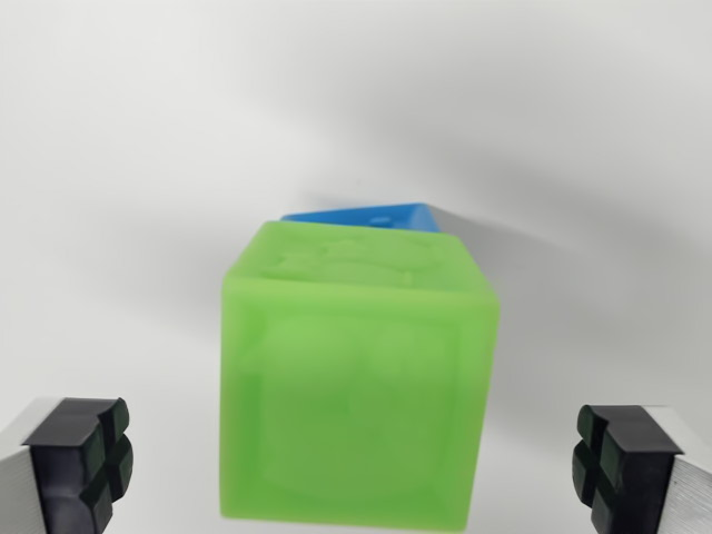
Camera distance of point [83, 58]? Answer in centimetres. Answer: Approx. 19.2cm
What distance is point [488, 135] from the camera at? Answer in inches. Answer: Approx. 7.9in
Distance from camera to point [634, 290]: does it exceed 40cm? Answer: No
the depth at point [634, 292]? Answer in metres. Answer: Approx. 0.218m
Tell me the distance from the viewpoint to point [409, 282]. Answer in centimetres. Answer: Approx. 11.8cm
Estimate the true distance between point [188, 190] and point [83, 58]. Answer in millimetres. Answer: Approx. 55mm
